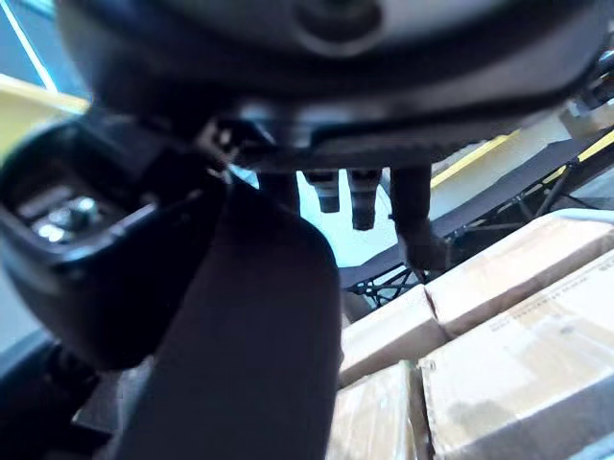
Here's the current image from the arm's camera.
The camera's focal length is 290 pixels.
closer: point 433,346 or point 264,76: Point 264,76.
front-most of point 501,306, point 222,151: Point 222,151.
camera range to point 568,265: 31 cm.
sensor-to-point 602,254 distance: 30 cm.
